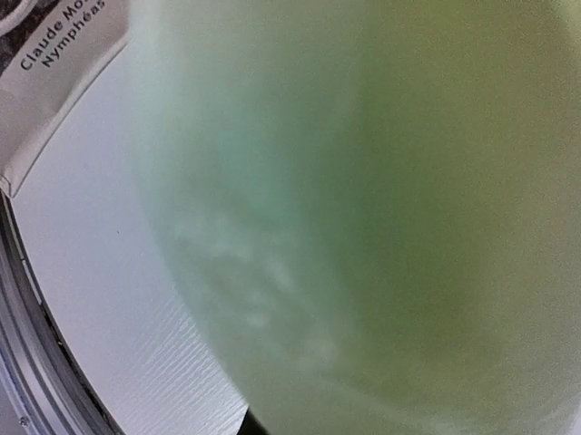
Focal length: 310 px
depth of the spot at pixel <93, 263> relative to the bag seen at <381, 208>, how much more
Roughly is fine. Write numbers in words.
thirty-nine millimetres
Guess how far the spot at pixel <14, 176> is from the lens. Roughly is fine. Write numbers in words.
two hundred forty-eight millimetres
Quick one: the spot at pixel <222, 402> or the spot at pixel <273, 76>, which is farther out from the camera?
the spot at pixel <273, 76>
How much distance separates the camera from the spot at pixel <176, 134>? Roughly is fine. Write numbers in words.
two hundred six millimetres
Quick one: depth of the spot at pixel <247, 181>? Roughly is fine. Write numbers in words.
one hundred eighty-five millimetres
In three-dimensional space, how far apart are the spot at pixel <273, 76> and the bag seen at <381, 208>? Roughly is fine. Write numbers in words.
one hundred fourteen millimetres
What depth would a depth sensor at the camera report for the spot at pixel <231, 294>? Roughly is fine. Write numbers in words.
one hundred seventy-three millimetres
